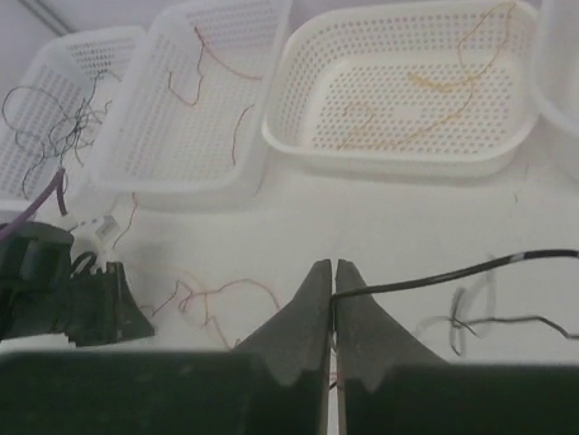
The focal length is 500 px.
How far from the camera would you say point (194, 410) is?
3.2cm

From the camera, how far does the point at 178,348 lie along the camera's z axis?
685 mm

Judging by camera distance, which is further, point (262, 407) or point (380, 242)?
point (380, 242)

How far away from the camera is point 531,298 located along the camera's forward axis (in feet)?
1.70

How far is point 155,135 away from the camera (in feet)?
2.77

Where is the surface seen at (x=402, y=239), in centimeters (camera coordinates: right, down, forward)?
(14.3, 2.6, 61.1)

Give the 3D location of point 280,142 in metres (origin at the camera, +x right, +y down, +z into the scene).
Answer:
(-0.010, -0.098, 0.645)

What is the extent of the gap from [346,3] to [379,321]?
73.9 cm

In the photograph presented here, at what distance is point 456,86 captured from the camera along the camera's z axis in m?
0.66

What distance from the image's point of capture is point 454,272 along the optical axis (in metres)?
0.55

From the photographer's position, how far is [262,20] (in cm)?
80.5

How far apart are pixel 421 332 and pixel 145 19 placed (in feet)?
2.44

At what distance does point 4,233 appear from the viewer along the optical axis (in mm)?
513

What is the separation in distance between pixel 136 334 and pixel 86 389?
658 millimetres

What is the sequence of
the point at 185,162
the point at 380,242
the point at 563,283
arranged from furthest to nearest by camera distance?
1. the point at 185,162
2. the point at 380,242
3. the point at 563,283

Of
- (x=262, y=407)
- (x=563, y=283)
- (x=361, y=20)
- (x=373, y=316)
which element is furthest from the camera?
(x=361, y=20)

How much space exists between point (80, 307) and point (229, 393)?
59.4cm

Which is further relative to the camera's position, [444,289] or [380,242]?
[380,242]

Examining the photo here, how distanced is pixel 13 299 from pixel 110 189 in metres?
0.25

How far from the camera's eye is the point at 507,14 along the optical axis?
604 mm

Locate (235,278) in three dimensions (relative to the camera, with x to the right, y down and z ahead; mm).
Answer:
(-74, 83, 694)

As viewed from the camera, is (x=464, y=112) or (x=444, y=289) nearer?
(x=444, y=289)

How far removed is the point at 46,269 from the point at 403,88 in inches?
20.03
